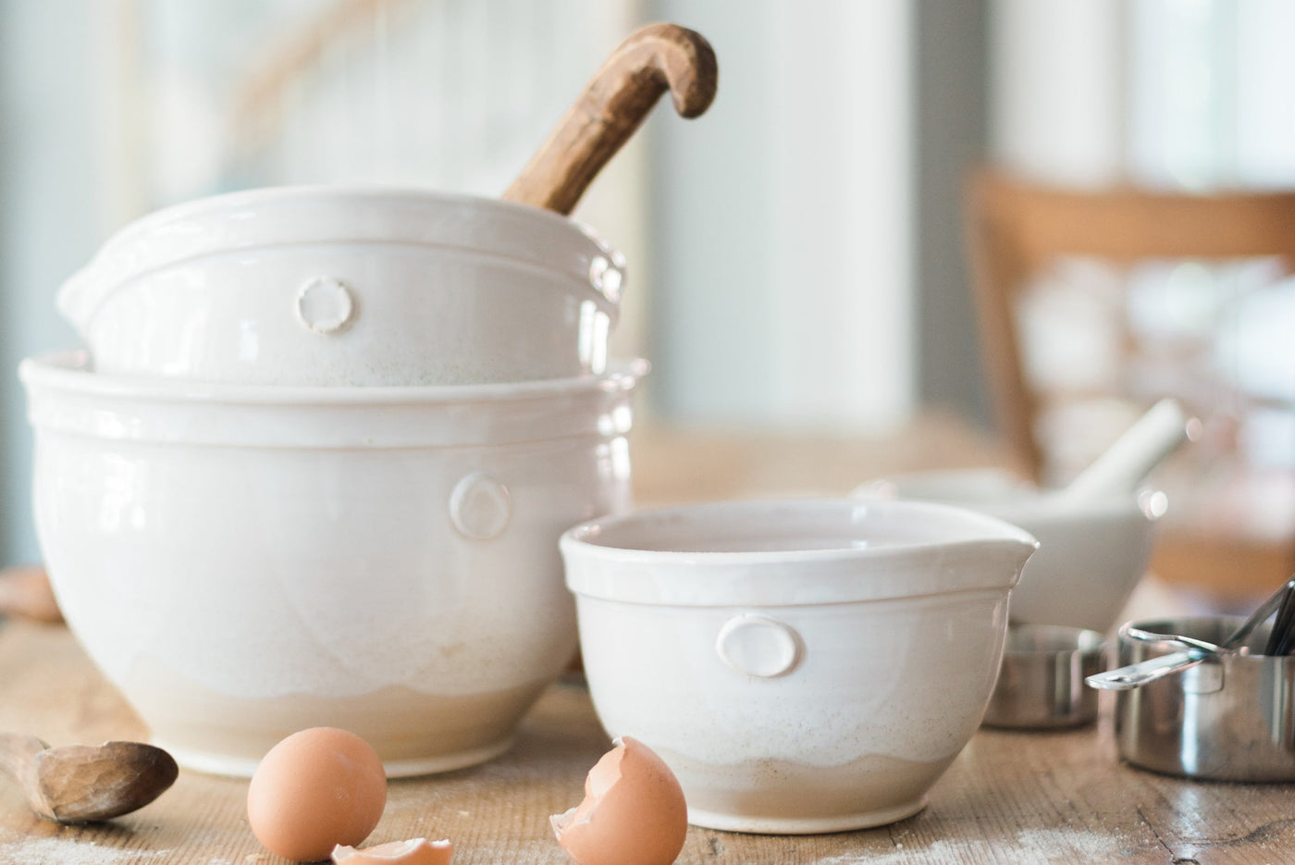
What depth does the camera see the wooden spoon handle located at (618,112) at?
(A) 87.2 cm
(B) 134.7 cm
A

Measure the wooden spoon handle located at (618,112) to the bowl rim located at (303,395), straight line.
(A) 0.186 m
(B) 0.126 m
A

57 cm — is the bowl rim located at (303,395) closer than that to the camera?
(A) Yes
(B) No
B

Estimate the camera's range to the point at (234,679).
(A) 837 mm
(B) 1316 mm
A

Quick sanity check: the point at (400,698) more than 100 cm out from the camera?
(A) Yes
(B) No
B

